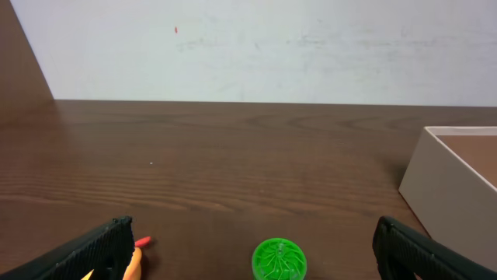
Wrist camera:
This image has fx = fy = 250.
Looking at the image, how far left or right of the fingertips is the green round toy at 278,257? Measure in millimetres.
right by 27
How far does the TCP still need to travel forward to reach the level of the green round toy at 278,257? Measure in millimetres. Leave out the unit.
92
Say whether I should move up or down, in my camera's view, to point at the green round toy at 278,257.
down
